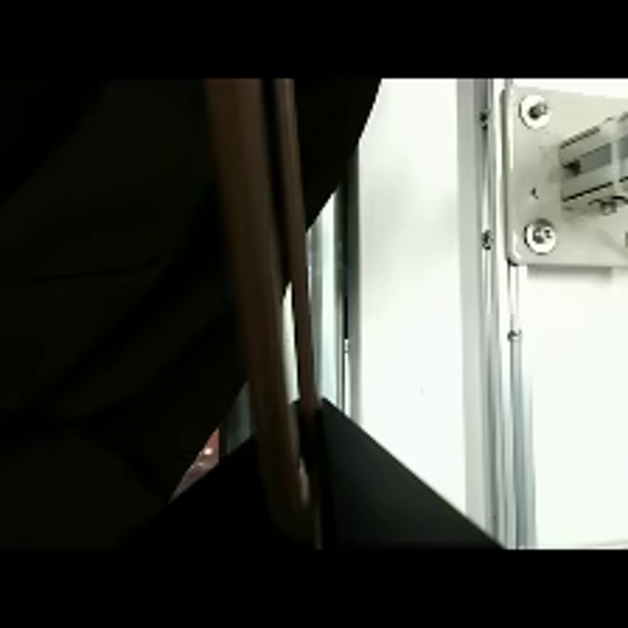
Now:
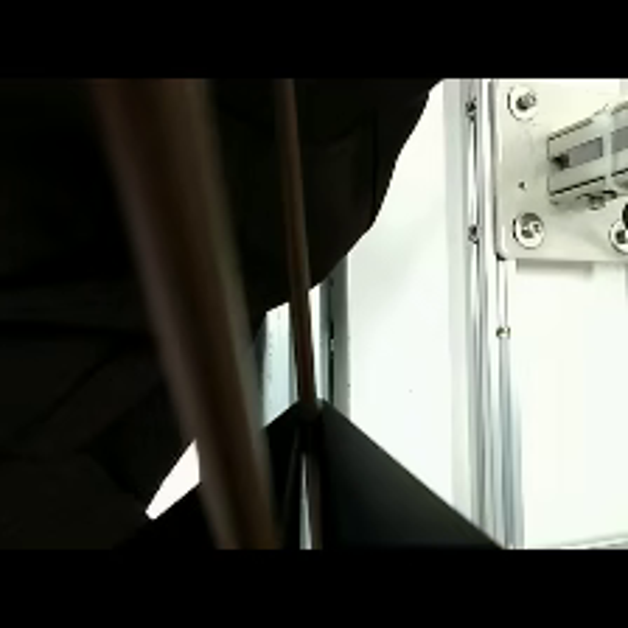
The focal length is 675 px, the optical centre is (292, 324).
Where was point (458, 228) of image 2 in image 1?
[471, 235]
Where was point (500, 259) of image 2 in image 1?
[511, 264]
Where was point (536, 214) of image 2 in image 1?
[548, 220]
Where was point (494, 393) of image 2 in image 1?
[506, 396]
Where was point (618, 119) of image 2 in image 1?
[624, 126]
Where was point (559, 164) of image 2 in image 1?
[572, 169]
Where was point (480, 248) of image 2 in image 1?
[492, 254]
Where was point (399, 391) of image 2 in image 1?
[411, 392]
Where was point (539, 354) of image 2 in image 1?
[553, 358]
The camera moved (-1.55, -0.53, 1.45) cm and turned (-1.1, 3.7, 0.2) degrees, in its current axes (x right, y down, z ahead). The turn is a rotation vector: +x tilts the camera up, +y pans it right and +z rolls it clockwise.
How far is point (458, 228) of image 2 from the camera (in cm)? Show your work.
Same point in image 1: (471, 235)
Lens distortion: small
With the camera's turn undone = (471, 235) rotated by (1.1, -3.7, -0.2) degrees = (425, 223)
Parallax in x = 425 - 458 = -33 px
Pixels from centre = 425 - 292 = 133 px
Depth = (focal length · move right - pixels from centre · move ahead) / parallax = (675 · (-1.55) - 133 · 1.45) / (-33) = (-1046.25 - 192.85) / (-33) = -1239.1 / (-33) = 37.5 cm
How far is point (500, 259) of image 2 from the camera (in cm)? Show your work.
Same point in image 1: (511, 264)
Lens distortion: small
With the camera's turn undone = (511, 264) rotated by (1.1, -3.7, -0.2) degrees = (464, 251)
Parallax in x = 464 - 500 = -36 px
Pixels from centre = 464 - 292 = 172 px
Depth = (focal length · move right - pixels from centre · move ahead) / parallax = (675 · (-1.55) - 172 · 1.45) / (-36) = (-1046.25 - 249.4) / (-36) = -1295.65 / (-36) = 36.0 cm
